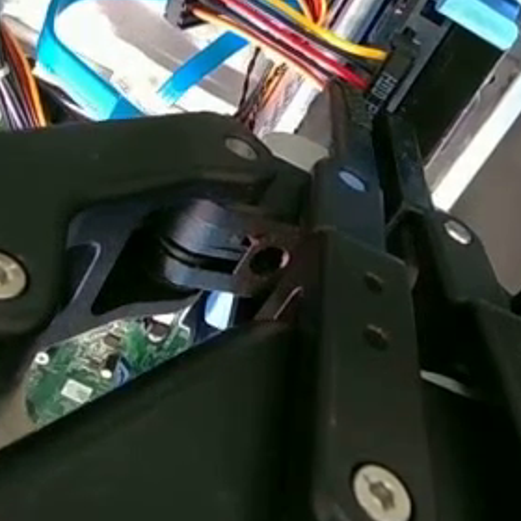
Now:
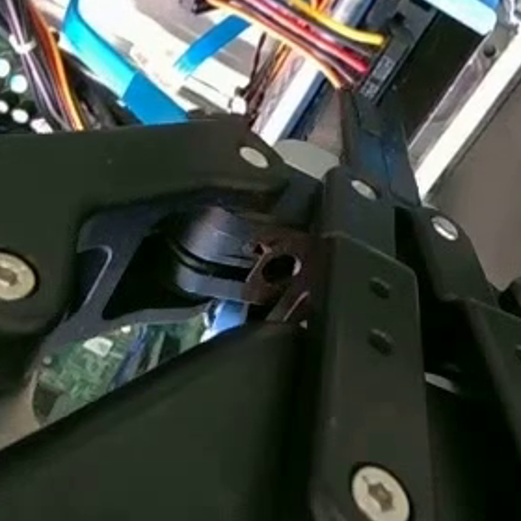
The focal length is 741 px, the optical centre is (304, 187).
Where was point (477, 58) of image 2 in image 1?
[493, 78]
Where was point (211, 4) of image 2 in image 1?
[198, 18]
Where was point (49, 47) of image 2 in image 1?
[23, 73]
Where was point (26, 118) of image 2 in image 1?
hidden
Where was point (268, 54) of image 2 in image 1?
[258, 81]
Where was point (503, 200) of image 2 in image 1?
[509, 231]
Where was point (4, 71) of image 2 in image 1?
out of view
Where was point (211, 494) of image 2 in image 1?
on the gripper
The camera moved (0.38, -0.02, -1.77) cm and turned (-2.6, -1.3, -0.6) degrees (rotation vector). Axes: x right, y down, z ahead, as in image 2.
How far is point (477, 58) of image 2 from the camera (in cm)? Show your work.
Match in image 1: (493, 78)
Lens distortion: small
Corrected for the turn = (493, 78) rotated by (2.6, 1.3, 0.6) degrees = (514, 45)
Parallax in x = 514 − 477 = 37 px
Pixels from centre = 514 − 304 = 210 px
Depth = (focal length × move right − pixels from centre × move ahead) / parallax = (741 × 0.38 − 210 × (-1.77)) / 37 = (281.58 − (-371.7)) / 37 = 653.28 / 37 = 17.7 cm
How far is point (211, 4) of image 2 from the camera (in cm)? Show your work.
Match in image 1: (198, 18)
Lens distortion: small
Corrected for the turn = (198, 18) rotated by (2.6, 1.3, 0.6) degrees = (216, -18)
Parallax in y = -18 − 4 = -22 px
Pixels from centre = -18 − 187 = -205 px
Depth = (focal length × move down − pixels from centre × move ahead) / parallax = (741 × (-0.02) − (-205) × (-1.77)) / (-22) = (-14.82 − 362.85) / (-22) = -377.67 / (-22) = 17.2 cm
